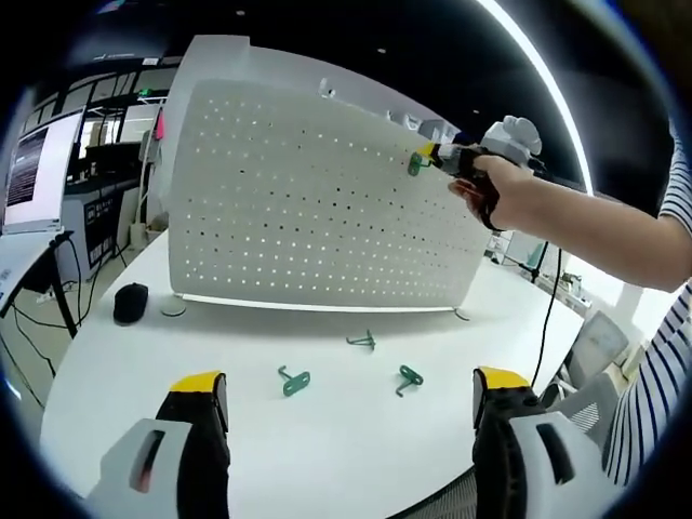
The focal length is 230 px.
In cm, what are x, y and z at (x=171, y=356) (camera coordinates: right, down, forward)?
(-23.8, 12.1, 22.3)

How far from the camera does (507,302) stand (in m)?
0.819

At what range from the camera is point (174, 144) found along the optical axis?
5.519ft

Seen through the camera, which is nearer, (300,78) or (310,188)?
(310,188)

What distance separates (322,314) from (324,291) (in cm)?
4.5

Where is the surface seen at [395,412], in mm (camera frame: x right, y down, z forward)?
(63, 194, 256)

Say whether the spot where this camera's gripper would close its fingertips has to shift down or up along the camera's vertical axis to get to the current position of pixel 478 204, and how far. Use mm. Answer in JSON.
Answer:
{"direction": "up", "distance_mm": 133}

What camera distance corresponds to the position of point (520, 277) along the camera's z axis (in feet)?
5.120

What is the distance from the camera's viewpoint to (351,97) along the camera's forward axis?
7.725ft

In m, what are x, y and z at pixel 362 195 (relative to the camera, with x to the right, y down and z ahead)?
(0.025, -0.121, 0.373)

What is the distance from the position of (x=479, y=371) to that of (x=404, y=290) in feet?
1.345

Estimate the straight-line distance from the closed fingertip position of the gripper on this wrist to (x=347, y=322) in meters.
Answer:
0.311

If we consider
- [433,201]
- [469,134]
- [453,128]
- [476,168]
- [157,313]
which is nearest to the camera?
[476,168]

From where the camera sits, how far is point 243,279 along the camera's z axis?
0.364 metres

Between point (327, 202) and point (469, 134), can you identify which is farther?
point (469, 134)

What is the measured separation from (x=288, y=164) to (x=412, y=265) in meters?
0.319

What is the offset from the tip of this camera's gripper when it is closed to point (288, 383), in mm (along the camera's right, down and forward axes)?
(-68, 87, 115)

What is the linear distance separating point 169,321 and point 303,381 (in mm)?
236

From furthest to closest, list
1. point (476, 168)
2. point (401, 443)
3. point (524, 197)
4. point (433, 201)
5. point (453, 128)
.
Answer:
1. point (453, 128)
2. point (433, 201)
3. point (476, 168)
4. point (401, 443)
5. point (524, 197)

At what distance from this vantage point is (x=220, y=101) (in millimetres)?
229

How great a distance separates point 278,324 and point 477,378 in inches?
13.14

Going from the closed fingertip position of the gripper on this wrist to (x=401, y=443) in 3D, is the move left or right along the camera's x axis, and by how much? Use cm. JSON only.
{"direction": "right", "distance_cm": 6.7}

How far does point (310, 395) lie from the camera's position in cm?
25.5

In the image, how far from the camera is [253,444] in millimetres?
167

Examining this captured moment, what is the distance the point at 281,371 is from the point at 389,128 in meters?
0.412

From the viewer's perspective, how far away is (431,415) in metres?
0.257

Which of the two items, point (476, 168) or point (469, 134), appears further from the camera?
point (469, 134)
